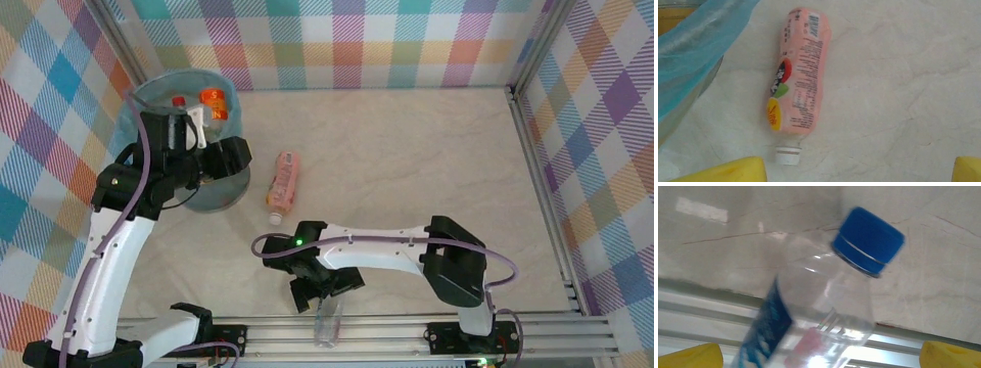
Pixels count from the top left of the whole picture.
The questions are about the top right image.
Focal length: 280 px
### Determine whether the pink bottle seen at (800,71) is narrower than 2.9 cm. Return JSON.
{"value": false}

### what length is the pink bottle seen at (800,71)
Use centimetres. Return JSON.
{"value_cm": 20.2}

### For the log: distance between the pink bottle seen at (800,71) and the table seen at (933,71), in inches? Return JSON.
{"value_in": 11.3}

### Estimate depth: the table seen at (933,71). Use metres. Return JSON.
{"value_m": 0.544}

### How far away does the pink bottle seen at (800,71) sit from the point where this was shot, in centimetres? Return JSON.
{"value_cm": 35.7}

